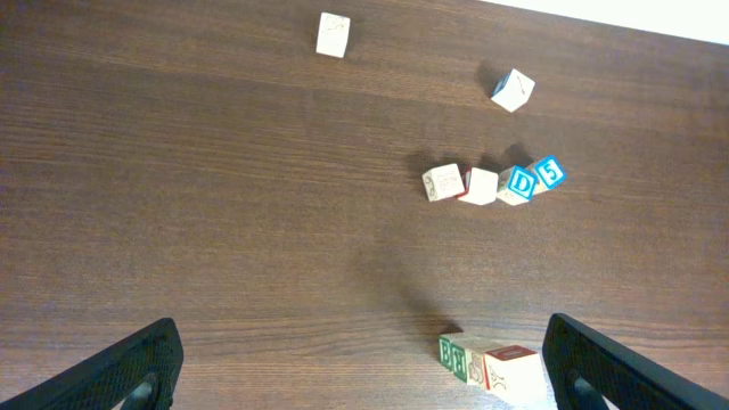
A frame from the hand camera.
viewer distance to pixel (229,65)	388 millimetres
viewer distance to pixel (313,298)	363 millimetres
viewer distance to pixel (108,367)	70 millimetres
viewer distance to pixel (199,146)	367 millimetres
